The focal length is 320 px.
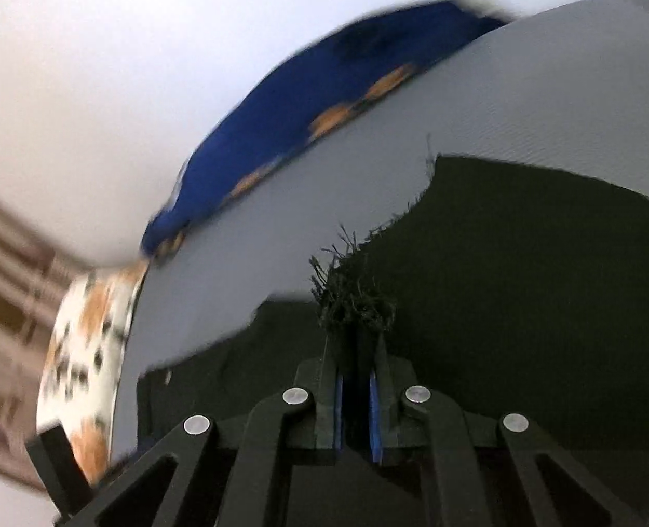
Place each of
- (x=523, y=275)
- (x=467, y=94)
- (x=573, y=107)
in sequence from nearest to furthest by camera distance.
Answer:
(x=523, y=275) < (x=573, y=107) < (x=467, y=94)

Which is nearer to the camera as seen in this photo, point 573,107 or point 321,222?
point 573,107

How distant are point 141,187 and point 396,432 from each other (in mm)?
795

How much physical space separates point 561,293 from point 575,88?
0.204 m

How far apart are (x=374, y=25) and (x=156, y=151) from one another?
0.501 m

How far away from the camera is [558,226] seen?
15.4 cm

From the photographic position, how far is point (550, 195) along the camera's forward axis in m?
0.167

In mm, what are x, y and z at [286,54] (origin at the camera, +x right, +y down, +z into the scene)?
(-63, -314, 407)

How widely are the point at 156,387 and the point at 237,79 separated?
48.1 centimetres

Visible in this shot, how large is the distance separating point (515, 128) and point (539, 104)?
0.124 feet

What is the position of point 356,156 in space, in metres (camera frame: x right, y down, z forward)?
(0.036, -0.125, 0.357)

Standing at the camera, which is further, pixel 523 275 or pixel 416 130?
pixel 416 130

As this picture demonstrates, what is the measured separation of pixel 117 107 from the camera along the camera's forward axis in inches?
19.39

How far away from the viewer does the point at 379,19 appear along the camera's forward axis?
0.307 metres

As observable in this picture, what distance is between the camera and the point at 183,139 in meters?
0.554

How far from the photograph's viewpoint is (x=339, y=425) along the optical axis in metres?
0.072

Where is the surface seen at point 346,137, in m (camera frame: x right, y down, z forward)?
(0.027, -0.162, 0.391)

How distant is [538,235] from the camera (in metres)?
0.159

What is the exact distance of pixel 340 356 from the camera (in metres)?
0.098

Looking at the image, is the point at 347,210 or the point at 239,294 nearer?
the point at 347,210

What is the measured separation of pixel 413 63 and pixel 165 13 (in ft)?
1.291

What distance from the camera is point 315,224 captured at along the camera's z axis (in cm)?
35.0

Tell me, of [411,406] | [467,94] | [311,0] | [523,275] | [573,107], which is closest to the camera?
[411,406]
